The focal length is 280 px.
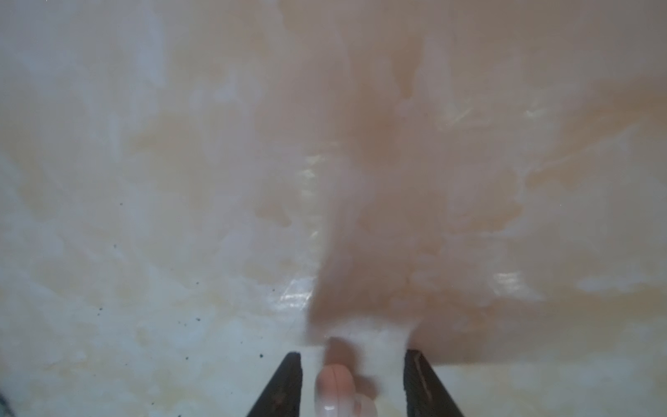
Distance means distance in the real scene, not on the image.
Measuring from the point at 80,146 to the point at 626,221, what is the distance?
0.555ft

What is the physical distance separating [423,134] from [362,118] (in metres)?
0.017

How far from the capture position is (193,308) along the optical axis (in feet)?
0.369

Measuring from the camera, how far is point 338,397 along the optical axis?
0.097 meters

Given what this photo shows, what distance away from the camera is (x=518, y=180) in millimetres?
73

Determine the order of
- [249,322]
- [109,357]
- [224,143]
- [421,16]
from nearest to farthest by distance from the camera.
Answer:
[421,16]
[224,143]
[249,322]
[109,357]

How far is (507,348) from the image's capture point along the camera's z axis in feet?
0.290

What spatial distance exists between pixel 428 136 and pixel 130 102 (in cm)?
9.2

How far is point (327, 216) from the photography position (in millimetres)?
88

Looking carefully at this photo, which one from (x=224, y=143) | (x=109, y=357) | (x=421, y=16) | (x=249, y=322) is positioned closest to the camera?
(x=421, y=16)

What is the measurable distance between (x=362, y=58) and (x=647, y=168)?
7.7cm

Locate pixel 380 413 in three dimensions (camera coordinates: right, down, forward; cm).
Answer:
(1.9, 7.6, 10.9)

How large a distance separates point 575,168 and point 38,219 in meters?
0.184

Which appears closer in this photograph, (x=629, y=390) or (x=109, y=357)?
(x=629, y=390)

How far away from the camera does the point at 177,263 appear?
0.107 metres

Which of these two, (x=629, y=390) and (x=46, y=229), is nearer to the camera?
(x=629, y=390)

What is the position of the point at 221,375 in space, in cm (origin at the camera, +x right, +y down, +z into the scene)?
(-4.7, 6.6, 12.1)

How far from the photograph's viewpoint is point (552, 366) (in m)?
0.087

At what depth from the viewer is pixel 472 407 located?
0.323ft

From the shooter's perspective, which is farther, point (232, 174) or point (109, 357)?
point (109, 357)

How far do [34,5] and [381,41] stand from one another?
104 mm

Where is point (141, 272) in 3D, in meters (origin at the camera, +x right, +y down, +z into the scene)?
(-0.074, 0.023, 0.112)

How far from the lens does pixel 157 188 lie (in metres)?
0.099
